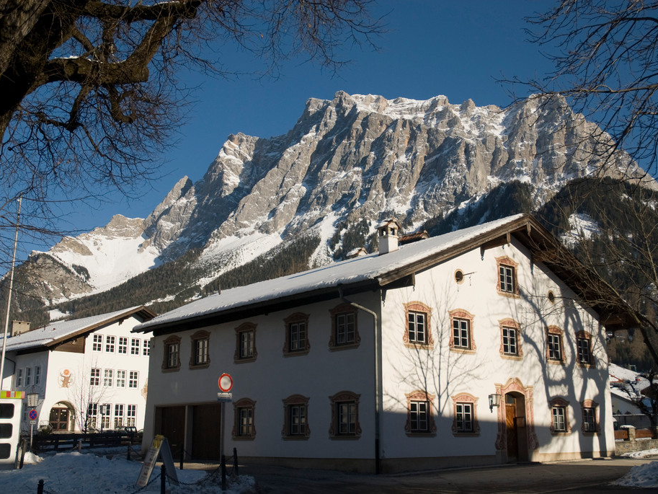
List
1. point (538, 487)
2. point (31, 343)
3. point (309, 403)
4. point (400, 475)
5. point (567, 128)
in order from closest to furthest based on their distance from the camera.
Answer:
1. point (567, 128)
2. point (538, 487)
3. point (400, 475)
4. point (309, 403)
5. point (31, 343)

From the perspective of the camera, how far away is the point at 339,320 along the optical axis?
24077 millimetres

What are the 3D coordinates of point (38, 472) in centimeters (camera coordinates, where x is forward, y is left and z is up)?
(1728, 751, -581)

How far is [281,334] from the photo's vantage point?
26117mm

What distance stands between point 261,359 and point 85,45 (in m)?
20.3

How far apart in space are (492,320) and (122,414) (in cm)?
3445

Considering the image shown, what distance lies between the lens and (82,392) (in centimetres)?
4651

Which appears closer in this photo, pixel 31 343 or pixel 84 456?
pixel 84 456

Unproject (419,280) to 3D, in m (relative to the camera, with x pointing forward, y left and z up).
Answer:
(24.19, -3.29, -1.23)

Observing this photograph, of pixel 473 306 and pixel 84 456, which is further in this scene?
pixel 473 306

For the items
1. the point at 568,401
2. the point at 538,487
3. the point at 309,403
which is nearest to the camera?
the point at 538,487

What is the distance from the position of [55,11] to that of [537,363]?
25193 millimetres

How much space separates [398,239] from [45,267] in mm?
24385

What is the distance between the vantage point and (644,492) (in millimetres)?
15179

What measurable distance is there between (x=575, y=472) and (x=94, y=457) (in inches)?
572

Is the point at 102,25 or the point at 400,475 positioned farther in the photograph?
the point at 400,475

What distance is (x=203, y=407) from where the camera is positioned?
1166 inches

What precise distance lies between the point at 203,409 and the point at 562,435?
15.4 m

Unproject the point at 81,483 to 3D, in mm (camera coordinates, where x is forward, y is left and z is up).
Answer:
(15267, 5661, -5400)

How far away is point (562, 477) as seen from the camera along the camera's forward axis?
1941 cm

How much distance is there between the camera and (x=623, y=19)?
795 cm

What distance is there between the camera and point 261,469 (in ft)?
73.9

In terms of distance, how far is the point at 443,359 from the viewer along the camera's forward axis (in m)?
24.2
